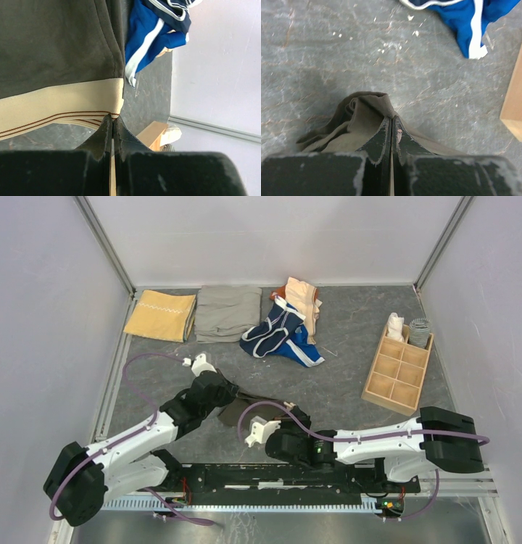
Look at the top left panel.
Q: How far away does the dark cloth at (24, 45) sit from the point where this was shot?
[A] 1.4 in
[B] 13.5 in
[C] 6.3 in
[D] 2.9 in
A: [C] 6.3 in
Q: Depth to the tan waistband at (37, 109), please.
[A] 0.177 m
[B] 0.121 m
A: [A] 0.177 m
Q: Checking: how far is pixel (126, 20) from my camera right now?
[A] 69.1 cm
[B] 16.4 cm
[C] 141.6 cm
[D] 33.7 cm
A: [D] 33.7 cm
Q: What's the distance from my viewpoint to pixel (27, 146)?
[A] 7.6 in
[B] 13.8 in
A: [A] 7.6 in
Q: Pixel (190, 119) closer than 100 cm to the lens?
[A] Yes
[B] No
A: [A] Yes
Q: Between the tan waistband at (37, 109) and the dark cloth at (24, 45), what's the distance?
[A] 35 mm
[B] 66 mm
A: [B] 66 mm
